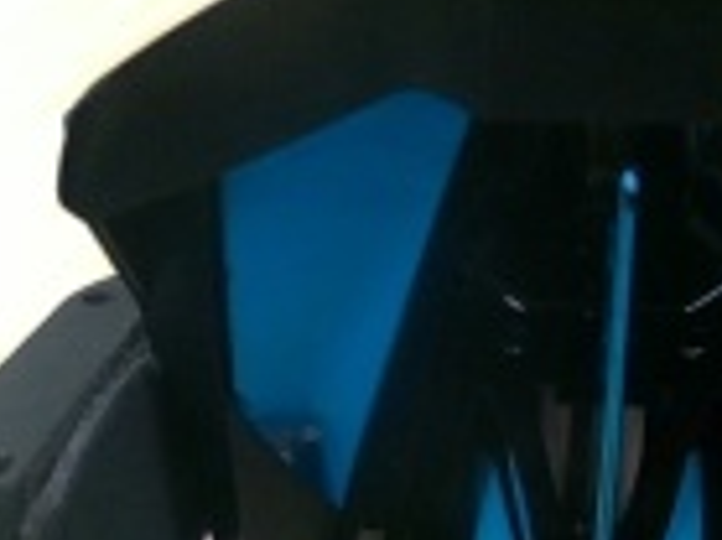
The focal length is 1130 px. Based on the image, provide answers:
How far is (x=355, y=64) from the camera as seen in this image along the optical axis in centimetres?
6.9

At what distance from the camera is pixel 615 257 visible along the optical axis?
0.07 metres

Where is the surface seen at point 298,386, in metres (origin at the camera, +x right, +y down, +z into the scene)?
(-0.004, 0.008, 0.080)

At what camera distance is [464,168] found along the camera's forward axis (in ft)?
0.25

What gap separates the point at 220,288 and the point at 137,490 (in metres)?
0.01

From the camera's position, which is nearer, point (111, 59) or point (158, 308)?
point (158, 308)

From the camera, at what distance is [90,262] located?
0.976ft

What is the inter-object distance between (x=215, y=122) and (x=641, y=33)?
0.089ft

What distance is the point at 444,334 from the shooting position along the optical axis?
3.10 inches

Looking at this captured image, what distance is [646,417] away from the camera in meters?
0.08

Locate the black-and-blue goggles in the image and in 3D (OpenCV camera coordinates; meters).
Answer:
(615,158), at (0.017, -0.007, 0.074)

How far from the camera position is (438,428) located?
80 mm

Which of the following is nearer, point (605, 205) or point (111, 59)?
point (605, 205)

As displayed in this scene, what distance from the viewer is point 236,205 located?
3.10 inches

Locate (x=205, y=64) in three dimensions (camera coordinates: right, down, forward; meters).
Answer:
(-0.009, -0.013, 0.071)
